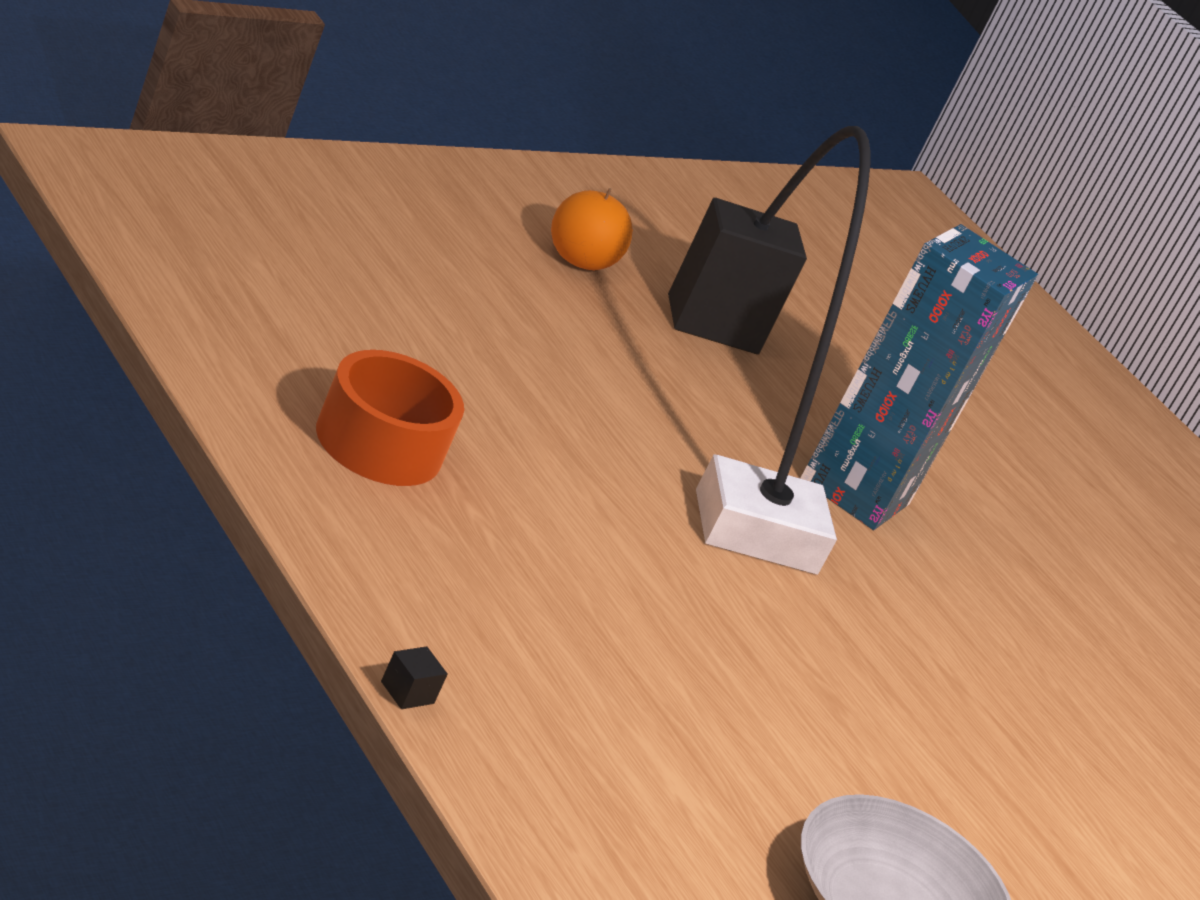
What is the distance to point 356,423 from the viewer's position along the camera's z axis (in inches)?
63.90

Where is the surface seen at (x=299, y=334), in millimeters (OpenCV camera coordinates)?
(-219, -84, 1754)

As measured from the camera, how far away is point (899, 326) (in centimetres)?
177.6

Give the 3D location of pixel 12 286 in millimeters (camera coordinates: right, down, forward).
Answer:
(-793, -221, 3247)

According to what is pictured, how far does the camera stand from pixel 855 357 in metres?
2.06

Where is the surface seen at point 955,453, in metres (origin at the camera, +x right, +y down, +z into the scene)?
(0.294, 0.003, 1.991)

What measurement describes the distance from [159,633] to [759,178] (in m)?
0.95

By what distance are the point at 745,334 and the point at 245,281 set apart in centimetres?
43.3

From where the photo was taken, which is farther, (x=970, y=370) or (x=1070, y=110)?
(x=1070, y=110)

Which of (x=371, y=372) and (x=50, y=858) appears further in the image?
(x=50, y=858)

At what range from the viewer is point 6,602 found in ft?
8.96

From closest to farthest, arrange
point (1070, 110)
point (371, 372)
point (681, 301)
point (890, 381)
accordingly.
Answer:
point (371, 372)
point (890, 381)
point (681, 301)
point (1070, 110)

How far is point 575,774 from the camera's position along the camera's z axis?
1.47 metres

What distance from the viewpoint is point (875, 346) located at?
5.877 ft

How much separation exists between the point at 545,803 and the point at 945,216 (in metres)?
1.11

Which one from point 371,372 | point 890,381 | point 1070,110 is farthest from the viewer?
point 1070,110

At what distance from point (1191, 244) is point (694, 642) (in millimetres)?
802

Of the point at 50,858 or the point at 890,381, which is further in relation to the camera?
the point at 50,858

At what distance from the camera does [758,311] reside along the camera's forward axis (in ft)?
6.47

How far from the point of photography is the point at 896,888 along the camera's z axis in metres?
1.49

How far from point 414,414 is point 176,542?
129.8 cm

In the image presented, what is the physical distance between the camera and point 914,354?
5.828 feet

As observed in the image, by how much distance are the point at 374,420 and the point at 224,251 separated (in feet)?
0.87
